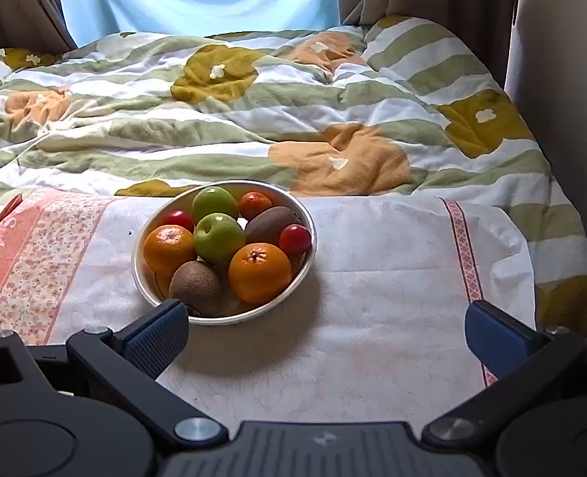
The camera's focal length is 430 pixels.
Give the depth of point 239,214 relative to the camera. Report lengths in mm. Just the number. 503
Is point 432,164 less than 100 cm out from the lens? Yes
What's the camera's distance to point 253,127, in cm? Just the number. 96.0
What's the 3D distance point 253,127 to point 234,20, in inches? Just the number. 31.9
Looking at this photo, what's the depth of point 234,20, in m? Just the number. 1.509
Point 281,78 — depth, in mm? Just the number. 996
